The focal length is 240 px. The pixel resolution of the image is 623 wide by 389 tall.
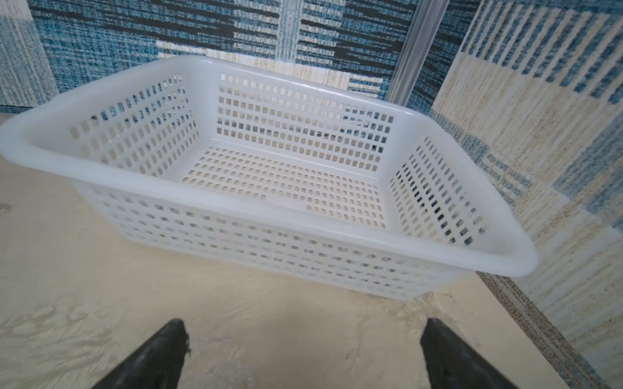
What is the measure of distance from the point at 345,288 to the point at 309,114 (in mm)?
231

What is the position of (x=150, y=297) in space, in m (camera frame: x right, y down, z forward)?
(-0.128, 0.077, 0.191)

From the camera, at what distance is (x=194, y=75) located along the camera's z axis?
33.7 cm

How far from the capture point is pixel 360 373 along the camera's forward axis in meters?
0.187

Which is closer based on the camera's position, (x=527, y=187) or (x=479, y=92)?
(x=527, y=187)

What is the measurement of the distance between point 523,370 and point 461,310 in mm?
59

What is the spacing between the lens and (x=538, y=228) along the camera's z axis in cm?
28.5

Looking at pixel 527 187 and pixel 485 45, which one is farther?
pixel 485 45

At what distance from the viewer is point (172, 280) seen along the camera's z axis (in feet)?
0.676

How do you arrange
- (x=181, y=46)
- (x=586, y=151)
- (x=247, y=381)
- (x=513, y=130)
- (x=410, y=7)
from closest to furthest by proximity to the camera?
1. (x=247, y=381)
2. (x=586, y=151)
3. (x=513, y=130)
4. (x=181, y=46)
5. (x=410, y=7)

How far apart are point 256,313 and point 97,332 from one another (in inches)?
4.33

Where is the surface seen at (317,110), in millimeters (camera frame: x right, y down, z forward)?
(8, -114, 359)

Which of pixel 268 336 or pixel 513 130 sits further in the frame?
pixel 513 130

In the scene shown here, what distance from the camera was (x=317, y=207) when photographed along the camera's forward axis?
0.314m

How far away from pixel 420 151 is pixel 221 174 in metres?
0.260

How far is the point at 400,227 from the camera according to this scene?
11.74 inches

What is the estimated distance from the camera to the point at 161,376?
0.079 m

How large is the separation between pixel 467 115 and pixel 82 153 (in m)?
0.448

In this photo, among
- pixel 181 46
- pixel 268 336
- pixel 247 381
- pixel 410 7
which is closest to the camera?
pixel 247 381

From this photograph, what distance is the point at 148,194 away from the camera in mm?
141

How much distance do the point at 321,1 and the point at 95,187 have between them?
1.316ft

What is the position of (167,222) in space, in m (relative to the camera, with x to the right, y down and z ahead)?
(-0.107, 0.020, 0.178)

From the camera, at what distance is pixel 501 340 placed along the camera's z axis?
0.764 ft
